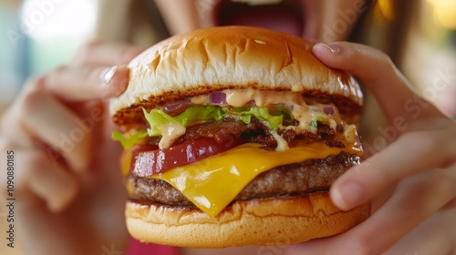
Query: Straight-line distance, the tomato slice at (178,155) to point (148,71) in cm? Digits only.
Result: 4.1
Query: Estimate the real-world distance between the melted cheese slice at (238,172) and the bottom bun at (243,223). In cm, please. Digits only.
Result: 2.3
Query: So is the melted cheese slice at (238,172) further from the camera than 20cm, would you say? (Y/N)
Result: Y
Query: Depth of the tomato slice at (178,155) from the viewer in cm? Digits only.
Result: 30.5
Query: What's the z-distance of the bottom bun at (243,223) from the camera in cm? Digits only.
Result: 29.0
